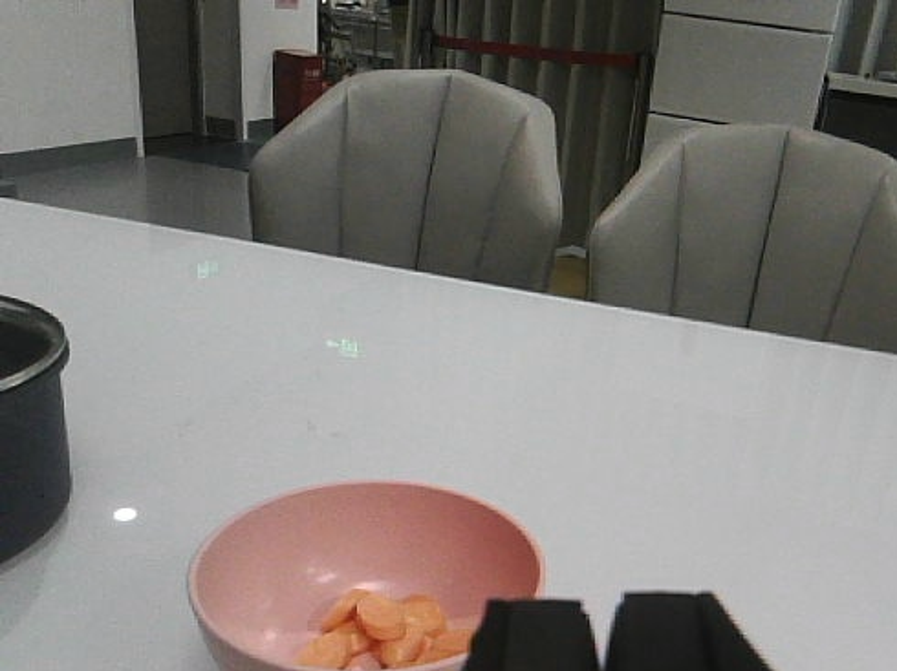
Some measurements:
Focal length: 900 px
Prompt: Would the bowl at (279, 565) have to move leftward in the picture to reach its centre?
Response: no

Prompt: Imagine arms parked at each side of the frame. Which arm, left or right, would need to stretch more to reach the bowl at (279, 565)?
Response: right

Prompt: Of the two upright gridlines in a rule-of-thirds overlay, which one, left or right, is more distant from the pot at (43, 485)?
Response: right

